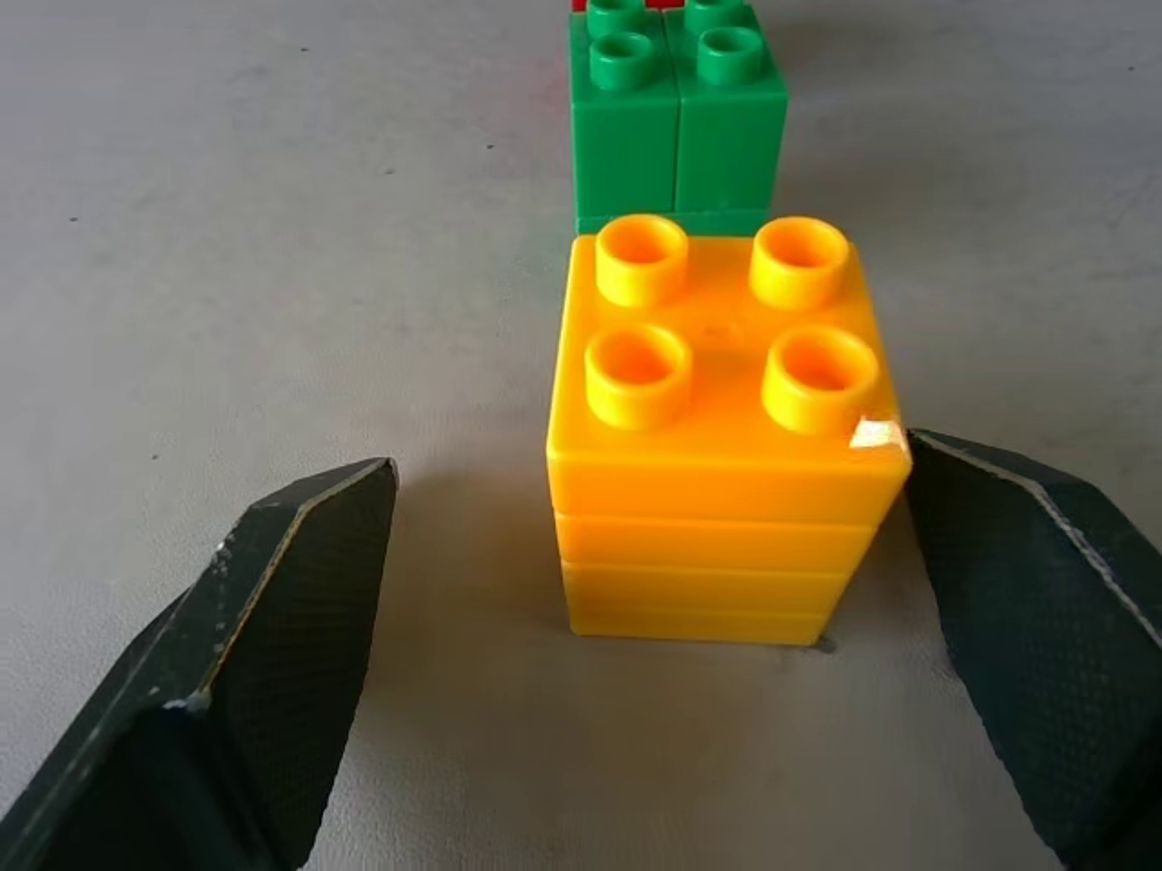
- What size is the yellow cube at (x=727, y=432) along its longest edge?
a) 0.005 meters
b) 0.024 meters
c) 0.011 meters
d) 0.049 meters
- d)
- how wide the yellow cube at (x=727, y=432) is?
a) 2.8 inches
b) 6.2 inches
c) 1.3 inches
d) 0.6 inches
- c)
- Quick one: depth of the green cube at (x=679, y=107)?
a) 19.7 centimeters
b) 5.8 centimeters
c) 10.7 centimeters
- c)
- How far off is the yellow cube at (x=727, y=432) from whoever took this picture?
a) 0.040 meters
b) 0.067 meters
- b)
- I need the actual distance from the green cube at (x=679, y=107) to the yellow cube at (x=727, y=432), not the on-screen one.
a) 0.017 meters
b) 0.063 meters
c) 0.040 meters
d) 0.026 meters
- b)
